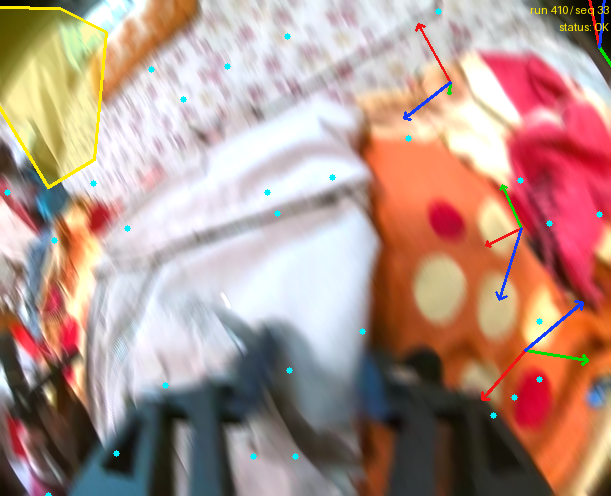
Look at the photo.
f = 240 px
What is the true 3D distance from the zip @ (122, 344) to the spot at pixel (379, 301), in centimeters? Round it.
22 centimeters
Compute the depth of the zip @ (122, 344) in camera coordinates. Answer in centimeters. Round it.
16 centimeters
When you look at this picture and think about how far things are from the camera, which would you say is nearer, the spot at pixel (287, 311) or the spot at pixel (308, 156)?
The spot at pixel (287, 311)
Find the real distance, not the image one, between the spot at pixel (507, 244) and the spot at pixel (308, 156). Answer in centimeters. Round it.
15 centimeters
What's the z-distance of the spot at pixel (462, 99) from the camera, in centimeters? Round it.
19 centimeters
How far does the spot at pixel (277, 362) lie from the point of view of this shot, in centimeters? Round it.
11 centimeters
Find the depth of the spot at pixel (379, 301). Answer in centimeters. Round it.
13 centimeters
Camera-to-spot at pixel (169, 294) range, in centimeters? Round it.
15 centimeters
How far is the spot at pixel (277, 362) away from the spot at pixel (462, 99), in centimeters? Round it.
34 centimeters
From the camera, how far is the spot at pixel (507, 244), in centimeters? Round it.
11 centimeters
